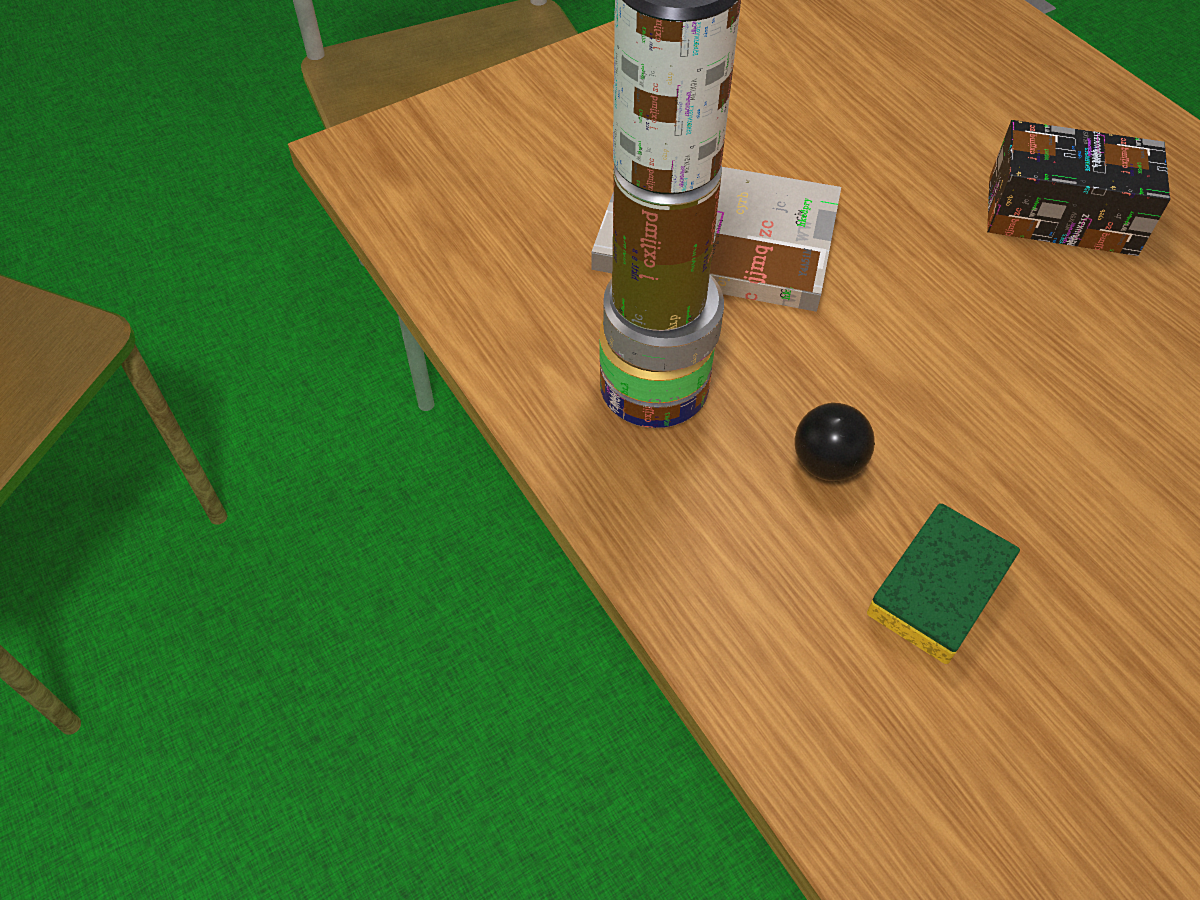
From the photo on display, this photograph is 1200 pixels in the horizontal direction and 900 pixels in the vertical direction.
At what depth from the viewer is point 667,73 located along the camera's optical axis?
56.8 cm

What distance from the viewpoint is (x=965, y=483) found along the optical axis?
0.796 m

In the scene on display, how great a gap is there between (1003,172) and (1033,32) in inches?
11.32

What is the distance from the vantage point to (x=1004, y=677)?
710mm

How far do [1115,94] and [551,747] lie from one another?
1082mm

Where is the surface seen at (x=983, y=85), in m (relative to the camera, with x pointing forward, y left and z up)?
(1.061, -0.376, 0.357)

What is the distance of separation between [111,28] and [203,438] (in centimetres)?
126.2

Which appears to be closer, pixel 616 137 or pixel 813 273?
pixel 616 137

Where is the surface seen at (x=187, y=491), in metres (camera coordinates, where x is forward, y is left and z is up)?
(1.799, 0.686, -0.069)

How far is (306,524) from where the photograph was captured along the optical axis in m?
1.763

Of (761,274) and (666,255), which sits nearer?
(666,255)

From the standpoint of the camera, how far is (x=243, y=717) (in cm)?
157.7

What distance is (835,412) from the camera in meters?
0.763

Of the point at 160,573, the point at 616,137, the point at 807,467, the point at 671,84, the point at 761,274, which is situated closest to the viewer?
the point at 671,84

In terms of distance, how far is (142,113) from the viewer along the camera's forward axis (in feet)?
7.725

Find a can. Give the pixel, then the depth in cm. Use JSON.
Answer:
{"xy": [662, 253], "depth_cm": 67.6}

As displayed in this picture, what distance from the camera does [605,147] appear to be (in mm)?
1008

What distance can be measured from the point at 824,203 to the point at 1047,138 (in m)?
0.193

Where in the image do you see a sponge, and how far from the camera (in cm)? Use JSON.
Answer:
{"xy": [942, 582], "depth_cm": 72.0}
